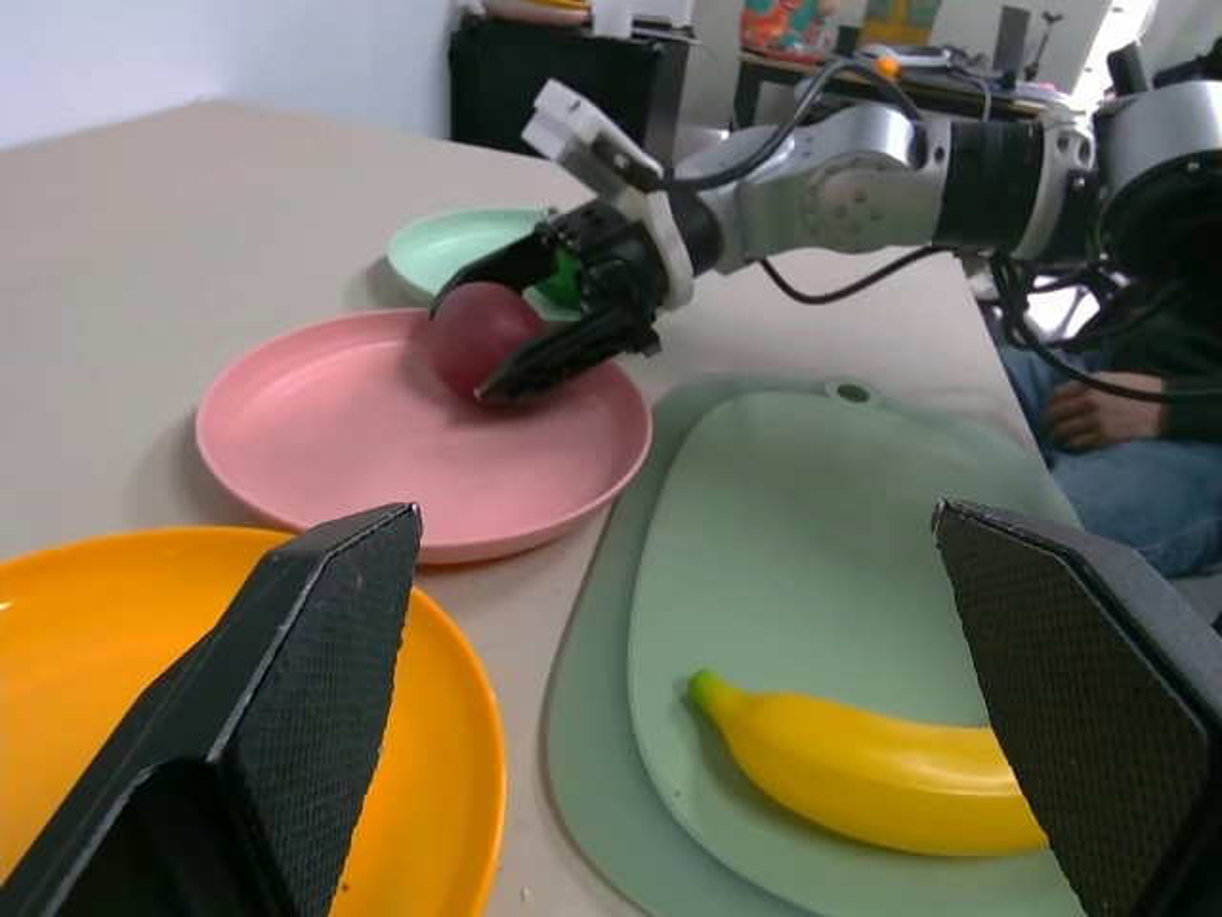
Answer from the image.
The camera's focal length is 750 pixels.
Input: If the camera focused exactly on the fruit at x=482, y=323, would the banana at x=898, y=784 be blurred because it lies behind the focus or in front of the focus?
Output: in front of the focus
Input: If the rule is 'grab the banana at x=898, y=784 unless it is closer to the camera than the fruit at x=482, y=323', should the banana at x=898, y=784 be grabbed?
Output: no
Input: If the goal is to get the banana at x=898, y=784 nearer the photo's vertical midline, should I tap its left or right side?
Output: right
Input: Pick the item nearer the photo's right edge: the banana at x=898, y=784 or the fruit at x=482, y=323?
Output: the banana
